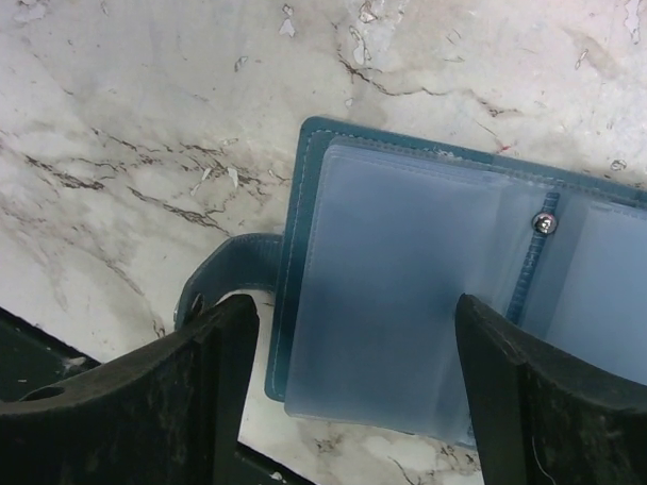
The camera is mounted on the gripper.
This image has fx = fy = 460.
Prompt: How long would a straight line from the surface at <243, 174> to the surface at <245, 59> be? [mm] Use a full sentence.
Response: The distance of the surface at <243, 174> from the surface at <245, 59> is about 36 millimeters.

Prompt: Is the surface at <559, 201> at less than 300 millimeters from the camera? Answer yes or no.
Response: Yes

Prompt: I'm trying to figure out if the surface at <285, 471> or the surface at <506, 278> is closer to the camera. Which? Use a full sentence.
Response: Measured from the camera, the closer of the surface at <285, 471> and the surface at <506, 278> is the surface at <506, 278>.

